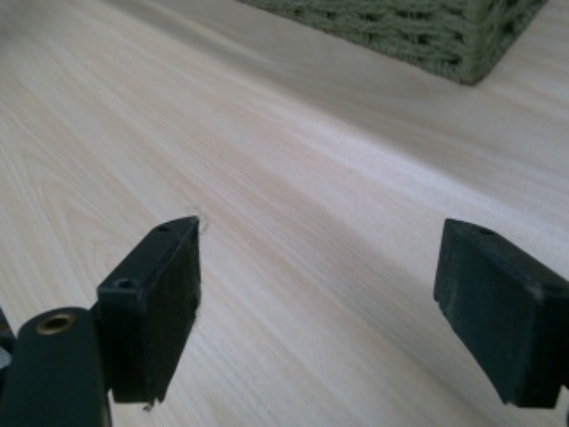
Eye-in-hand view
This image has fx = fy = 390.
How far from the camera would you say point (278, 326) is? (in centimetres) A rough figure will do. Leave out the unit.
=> 17
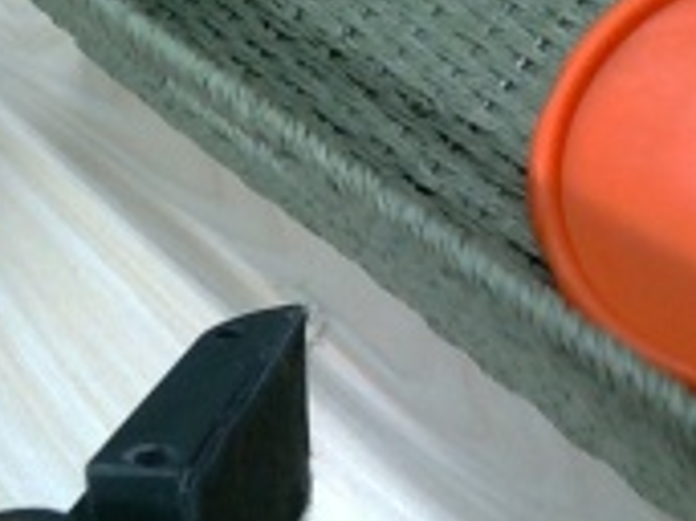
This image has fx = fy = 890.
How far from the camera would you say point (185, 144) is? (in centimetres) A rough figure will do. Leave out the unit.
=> 37
